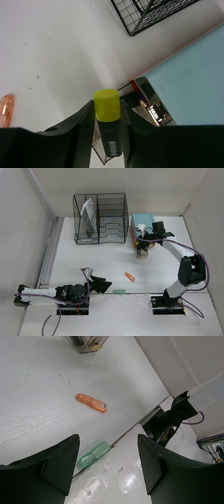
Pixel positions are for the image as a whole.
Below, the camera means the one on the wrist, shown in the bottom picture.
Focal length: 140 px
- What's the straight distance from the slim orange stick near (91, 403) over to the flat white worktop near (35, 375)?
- 13.3 centimetres
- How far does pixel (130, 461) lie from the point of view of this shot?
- 35.7 centimetres
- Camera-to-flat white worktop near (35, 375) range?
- 28.0 centimetres
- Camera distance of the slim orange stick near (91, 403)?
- 33.9 centimetres
